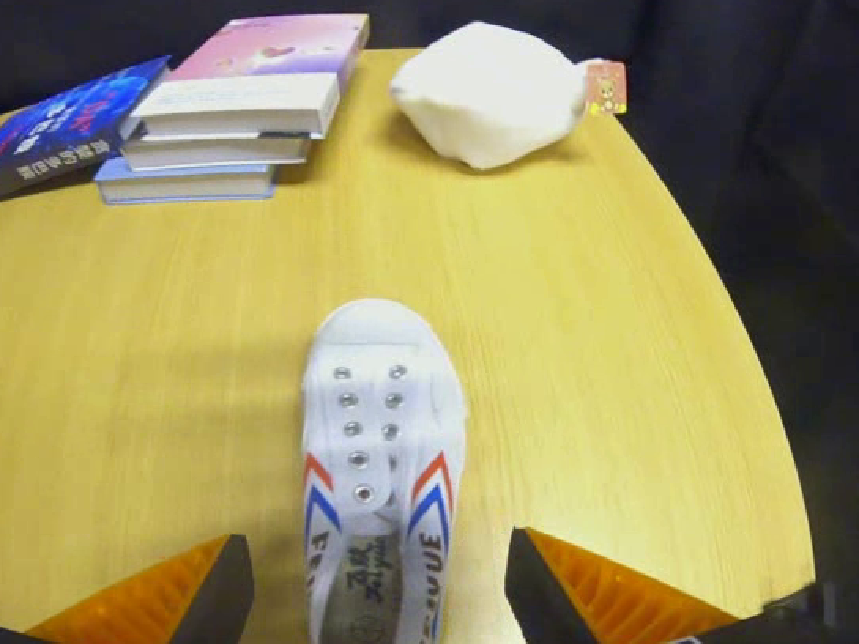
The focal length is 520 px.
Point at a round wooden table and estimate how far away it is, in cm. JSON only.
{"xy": [117, 353], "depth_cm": 33.4}
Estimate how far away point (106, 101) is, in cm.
42.2
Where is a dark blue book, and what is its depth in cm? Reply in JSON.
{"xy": [51, 133], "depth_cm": 41.2}
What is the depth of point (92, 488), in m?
0.27
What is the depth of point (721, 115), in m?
0.64
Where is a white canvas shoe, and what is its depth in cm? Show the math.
Location: (382, 492)
Edges: (304, 504), (454, 504)
Size in the image = 454 - 304 = 150 px
True size: about 7.0 cm
Distance from the camera = focal length * true size / size in the image = 520 * 7.0 / 150 = 24.3 cm
